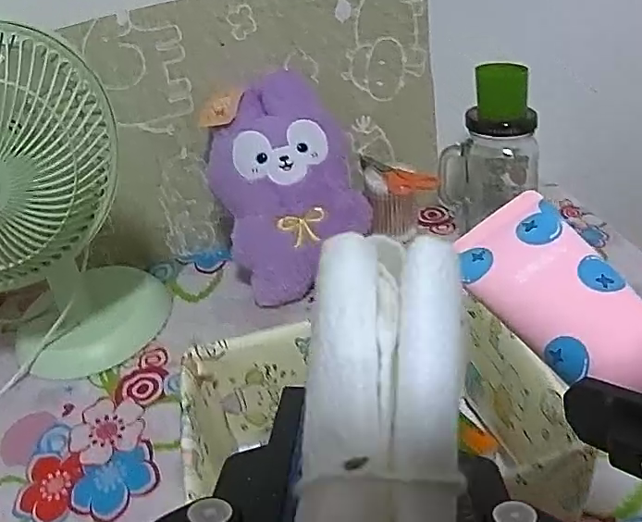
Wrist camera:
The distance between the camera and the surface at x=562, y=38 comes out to 618 mm.
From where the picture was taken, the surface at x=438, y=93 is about 628 mm away.
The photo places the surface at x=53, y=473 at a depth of 390 mm.
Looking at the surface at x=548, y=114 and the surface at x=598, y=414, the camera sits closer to the surface at x=598, y=414.
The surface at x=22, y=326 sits 542 mm from the camera.
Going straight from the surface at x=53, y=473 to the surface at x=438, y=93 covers 552 mm.
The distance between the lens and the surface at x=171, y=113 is 583 mm.
